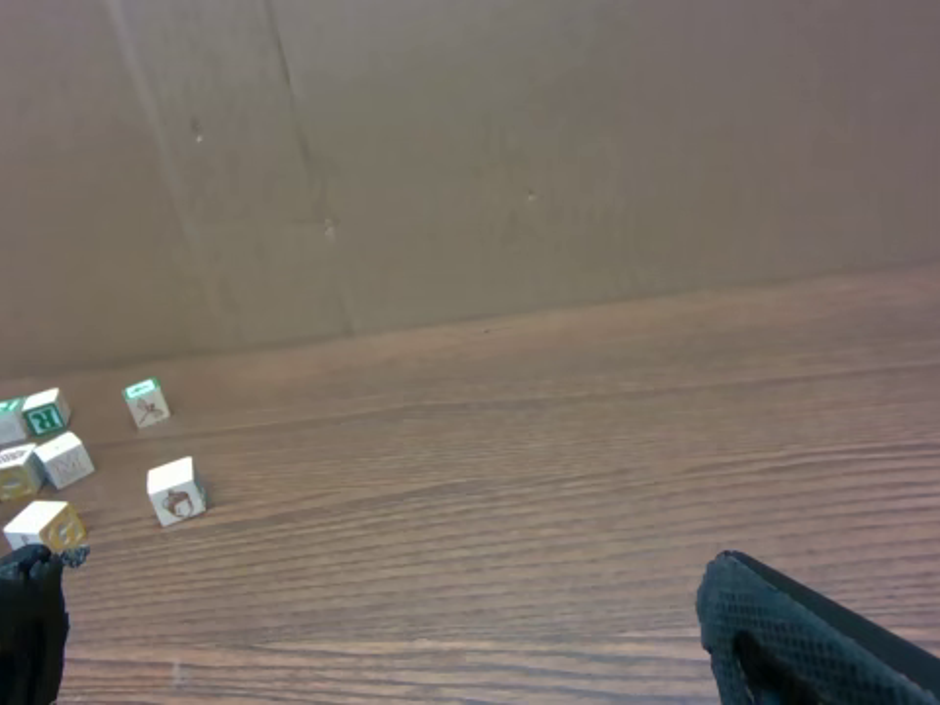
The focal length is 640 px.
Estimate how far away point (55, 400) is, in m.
0.58
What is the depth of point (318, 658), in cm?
30.5
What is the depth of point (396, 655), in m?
0.30
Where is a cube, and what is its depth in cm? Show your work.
Pixel: (179, 498)
Edges: (165, 464), (185, 517)
Size in pixels = √((185 - 165)² + (517 - 464)²) = 57 px
Physical size ≈ 3.8 cm
Distance from the camera = focal length · physical size / size in pixels = 640 · 3.8 / 57 = 42.7 cm
